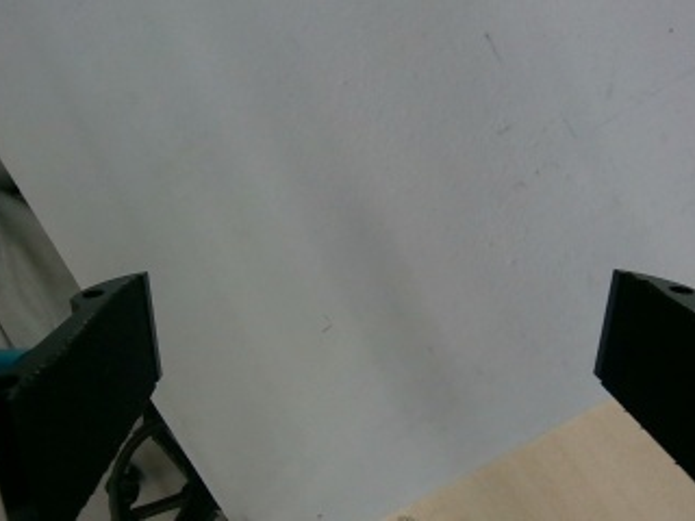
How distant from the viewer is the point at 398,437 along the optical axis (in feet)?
0.782

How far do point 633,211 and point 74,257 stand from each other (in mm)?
273

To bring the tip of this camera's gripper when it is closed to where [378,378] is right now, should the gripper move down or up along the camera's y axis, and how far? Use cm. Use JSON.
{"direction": "down", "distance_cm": 5.2}

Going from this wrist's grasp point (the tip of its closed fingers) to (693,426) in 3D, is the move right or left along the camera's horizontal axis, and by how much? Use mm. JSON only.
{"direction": "right", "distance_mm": 53}

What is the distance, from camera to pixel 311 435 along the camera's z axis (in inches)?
9.40

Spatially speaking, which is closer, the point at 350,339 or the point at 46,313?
the point at 350,339

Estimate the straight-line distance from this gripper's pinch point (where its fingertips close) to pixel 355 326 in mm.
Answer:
124

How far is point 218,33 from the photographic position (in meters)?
0.222

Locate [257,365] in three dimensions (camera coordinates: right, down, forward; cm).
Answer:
(-4.5, 5.3, 23.6)

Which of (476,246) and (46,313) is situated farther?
(46,313)

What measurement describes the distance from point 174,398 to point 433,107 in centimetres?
19.3

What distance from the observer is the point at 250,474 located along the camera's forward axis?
241 mm

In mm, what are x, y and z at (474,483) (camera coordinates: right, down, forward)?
(68, 120, 257)

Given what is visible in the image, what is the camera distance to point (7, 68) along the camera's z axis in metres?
0.224

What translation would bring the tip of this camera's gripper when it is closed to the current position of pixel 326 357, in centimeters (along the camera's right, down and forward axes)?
(-1.4, 4.2, 12.2)

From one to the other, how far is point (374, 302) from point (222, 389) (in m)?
0.089

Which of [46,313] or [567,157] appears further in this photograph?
[46,313]

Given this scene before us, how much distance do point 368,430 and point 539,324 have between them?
0.326 ft

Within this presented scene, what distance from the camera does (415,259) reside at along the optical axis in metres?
0.231

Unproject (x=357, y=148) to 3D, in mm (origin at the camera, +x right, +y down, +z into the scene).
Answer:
(4, -54, 226)

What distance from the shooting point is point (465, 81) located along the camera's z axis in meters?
0.223

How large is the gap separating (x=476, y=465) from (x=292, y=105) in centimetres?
20.0

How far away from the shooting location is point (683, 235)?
0.229 metres

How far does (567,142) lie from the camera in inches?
8.87

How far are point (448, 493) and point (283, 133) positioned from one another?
0.208 metres
